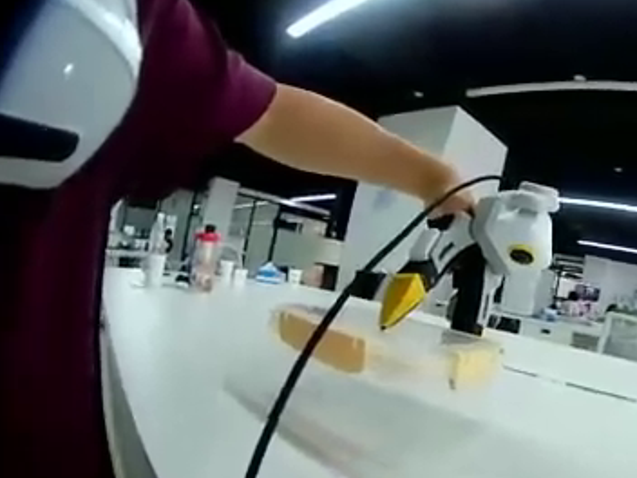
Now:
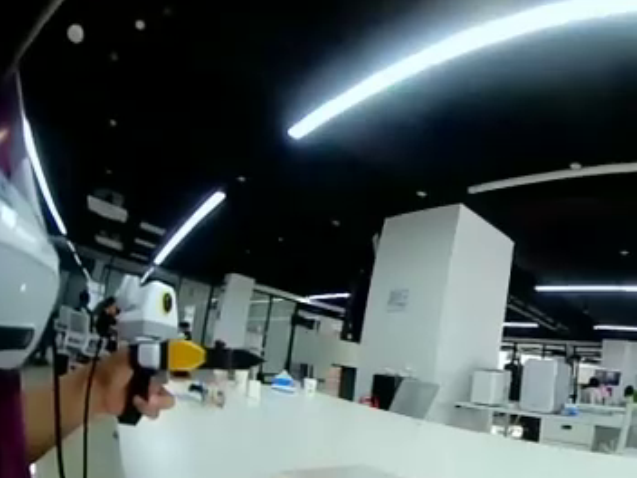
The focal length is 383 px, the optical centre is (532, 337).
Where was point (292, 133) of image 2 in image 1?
[290, 31]
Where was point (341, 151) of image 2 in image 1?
[338, 50]
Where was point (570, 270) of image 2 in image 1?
[561, 181]
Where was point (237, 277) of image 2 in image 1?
[222, 182]
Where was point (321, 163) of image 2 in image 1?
[315, 62]
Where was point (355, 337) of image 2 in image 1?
[339, 235]
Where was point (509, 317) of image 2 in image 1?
hidden
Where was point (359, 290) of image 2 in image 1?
[345, 190]
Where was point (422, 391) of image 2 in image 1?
hidden
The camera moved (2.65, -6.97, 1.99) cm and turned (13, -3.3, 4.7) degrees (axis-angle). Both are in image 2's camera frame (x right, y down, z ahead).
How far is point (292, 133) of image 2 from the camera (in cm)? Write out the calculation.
In image 1: (290, 31)
Lens distortion: too large to triangulate
Estimated depth: about 226.1 cm
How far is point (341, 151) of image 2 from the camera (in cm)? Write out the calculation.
In image 1: (338, 50)
Lens distortion: too large to triangulate
Estimated depth: about 284.7 cm
